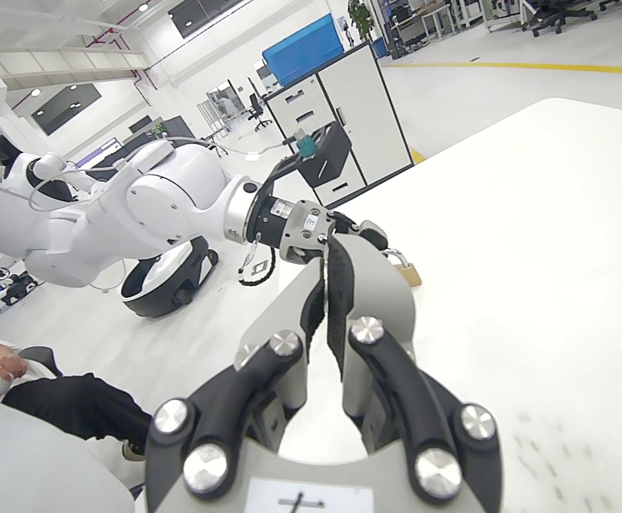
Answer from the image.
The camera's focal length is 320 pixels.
> Estimate depth: pixel (510,38). A rough figure will do. Use a full sentence.
The distance from the camera to pixel (510,38) is 4.0 m.
> distance from camera to pixel (276,63)? A rough figure will do. Use a full sentence.
The distance from the camera to pixel (276,63) is 1.8 m.
> Tell me by how much pixel (206,72) is farther from the camera than pixel (210,288). A rough figure will do. Use a full sentence.
Seen from the camera, pixel (206,72) lies further off than pixel (210,288) by about 3.5 m.
